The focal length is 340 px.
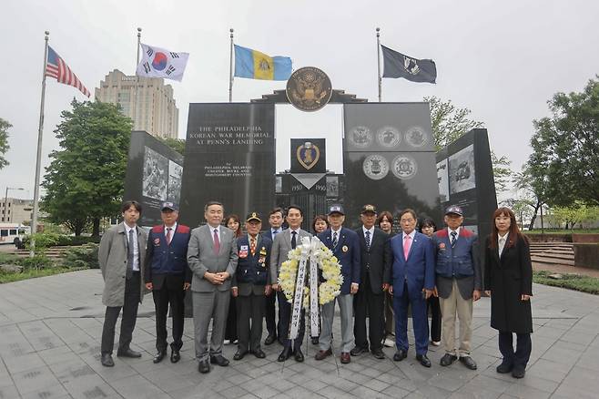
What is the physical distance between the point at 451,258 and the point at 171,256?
3.46 m

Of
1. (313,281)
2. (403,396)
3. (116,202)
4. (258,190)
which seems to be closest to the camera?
(403,396)

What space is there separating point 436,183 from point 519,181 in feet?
105

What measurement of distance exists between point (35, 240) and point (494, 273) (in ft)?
53.3

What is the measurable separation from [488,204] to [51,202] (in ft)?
84.4

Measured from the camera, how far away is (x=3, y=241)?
1503 inches

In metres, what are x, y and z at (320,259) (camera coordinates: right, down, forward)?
(0.26, 0.71, 4.12)

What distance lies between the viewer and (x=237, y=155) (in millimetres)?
7344

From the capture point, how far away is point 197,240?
13.5ft

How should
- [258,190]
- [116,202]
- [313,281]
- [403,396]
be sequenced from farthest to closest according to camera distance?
[116,202] > [258,190] > [313,281] > [403,396]

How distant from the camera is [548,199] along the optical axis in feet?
65.2

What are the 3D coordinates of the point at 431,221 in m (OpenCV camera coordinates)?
(2.19, 0.37, 5.70)

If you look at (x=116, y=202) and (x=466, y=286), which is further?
(x=116, y=202)

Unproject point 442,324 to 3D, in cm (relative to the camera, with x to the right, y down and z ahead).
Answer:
(178, 156, 428)

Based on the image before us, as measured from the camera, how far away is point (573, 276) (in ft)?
39.1

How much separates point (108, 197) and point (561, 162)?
2798 cm

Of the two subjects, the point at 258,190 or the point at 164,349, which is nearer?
the point at 164,349

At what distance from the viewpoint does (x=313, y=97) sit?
11.3 meters

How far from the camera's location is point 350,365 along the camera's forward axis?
405 centimetres

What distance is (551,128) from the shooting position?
1961 centimetres

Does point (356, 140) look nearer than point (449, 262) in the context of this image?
No

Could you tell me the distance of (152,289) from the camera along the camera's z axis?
4.27 meters

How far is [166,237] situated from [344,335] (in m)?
2.56
